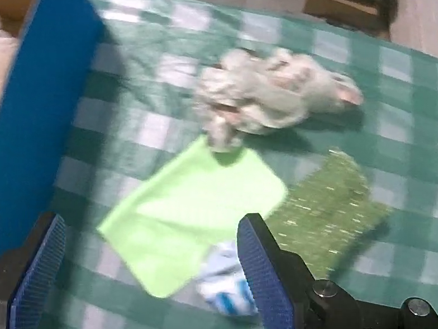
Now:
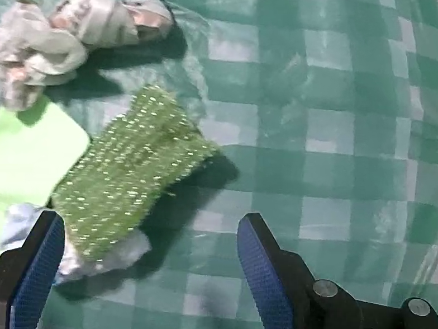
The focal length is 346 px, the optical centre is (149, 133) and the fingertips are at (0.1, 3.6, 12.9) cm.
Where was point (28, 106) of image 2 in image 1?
[230, 148]
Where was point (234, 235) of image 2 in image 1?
[379, 277]
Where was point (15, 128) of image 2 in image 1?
[209, 165]
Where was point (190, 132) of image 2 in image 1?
[368, 195]
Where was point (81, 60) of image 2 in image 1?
[299, 121]
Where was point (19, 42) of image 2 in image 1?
[243, 91]
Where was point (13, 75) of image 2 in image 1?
[221, 117]
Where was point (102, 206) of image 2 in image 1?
[309, 248]
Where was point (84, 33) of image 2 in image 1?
[302, 96]
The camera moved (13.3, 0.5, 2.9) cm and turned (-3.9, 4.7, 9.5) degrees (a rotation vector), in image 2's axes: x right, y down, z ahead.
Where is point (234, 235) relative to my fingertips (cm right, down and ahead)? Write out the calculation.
Same point in image 1: (379, 277)
Lens distortion: too large to triangulate
Depth ≈ 21.5 cm
Right of the camera ≈ 5.6 cm
Down from the camera ≈ 6.7 cm
From the fingertips = (right, down, depth) - fingertips = (5.6, 6.7, 21.5) - (0.1, 3.6, 12.9) = (5.5, 3.1, 8.6) cm
Is that point where the fingertips would close? no
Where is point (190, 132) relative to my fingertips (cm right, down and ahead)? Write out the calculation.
Same point in image 1: (368, 195)
Lens distortion: too large to triangulate
Depth ≈ 22.1 cm
Right of the camera = (x - centre x) * depth / focal length = (190 - 149) * 22.1 / 346 = 2.6 cm
Down from the camera = (y - centre y) * depth / focal length = (132 - 133) * 22.1 / 346 = -0.1 cm
From the fingertips = (right, down, depth) - fingertips = (2.6, -0.1, 22.1) - (0.1, 3.6, 12.9) = (2.5, -3.7, 9.2) cm
Is that point where the fingertips would close? no
